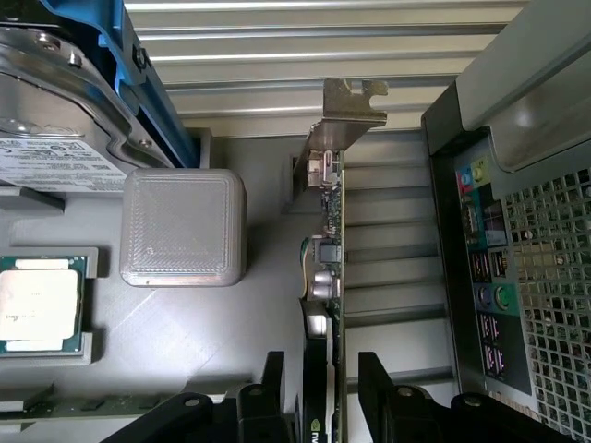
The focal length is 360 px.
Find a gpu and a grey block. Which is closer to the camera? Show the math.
Gpu: at (330, 268), depth ≈ 15.3 cm
Grey block: at (184, 225), depth ≈ 8.4 cm
Compare the depths: 8.4 < 15.3
Closer to the camera: grey block
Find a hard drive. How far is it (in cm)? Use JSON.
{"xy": [46, 111], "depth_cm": 10.6}
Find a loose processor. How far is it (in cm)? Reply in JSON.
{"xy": [37, 305], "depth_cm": 19.8}
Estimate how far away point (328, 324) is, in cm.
14.1
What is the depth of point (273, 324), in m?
0.219
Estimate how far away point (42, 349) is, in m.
0.197
